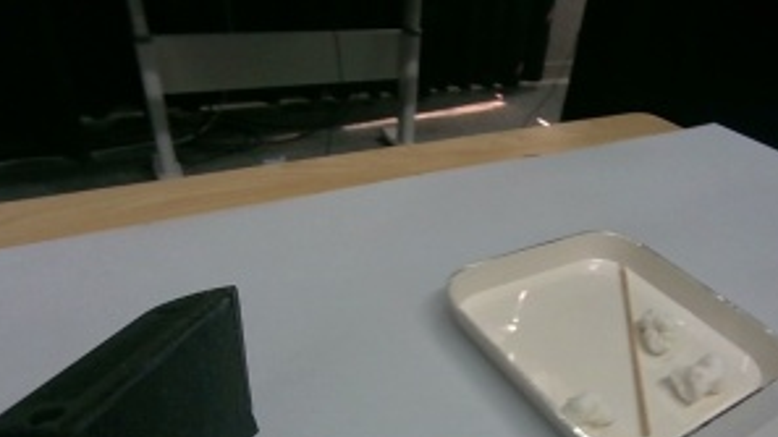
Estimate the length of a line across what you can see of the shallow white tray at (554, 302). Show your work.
Physical size ≈ 14.3 cm
Edges: (539, 246), (704, 422)
Size in pixels = √((704 - 539)² + (422 - 246)²) = 241 px
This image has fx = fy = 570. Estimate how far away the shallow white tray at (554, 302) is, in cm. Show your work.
Distance = focal length · physical size / size in pixels = 570 · 14.3 / 241 = 33.8 cm
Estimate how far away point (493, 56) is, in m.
2.35
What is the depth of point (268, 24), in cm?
162.6
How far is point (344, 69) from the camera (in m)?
1.66
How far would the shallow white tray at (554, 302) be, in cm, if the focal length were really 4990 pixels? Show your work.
Distance = focal length · physical size / size in pixels = 4990 · 14.3 / 241 = 296.1 cm
